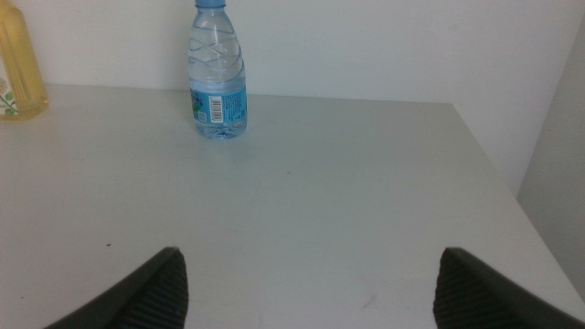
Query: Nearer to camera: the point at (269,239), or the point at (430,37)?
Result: The point at (269,239).
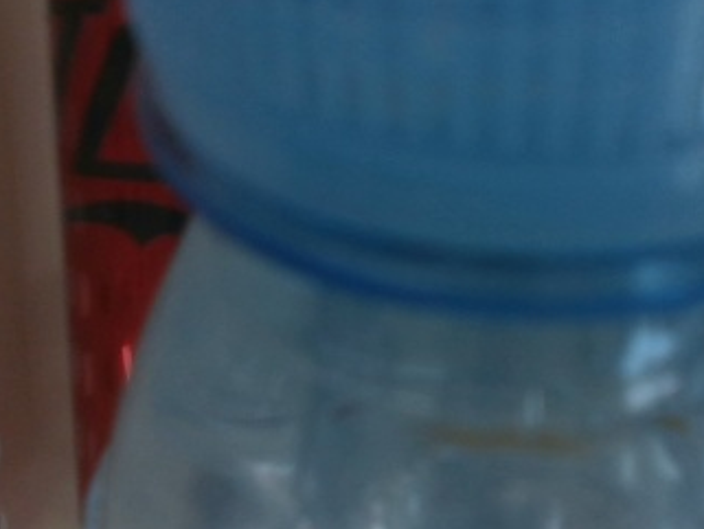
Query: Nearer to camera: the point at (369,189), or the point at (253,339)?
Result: The point at (253,339).
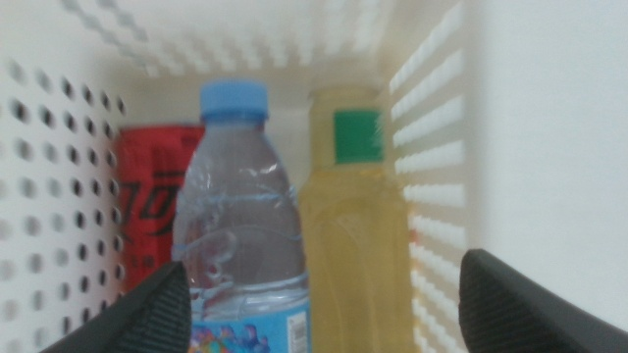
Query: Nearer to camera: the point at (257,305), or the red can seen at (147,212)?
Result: The point at (257,305).
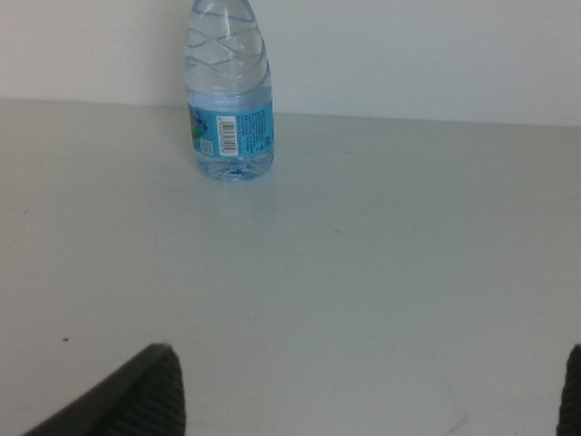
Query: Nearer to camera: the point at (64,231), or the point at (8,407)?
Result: The point at (8,407).
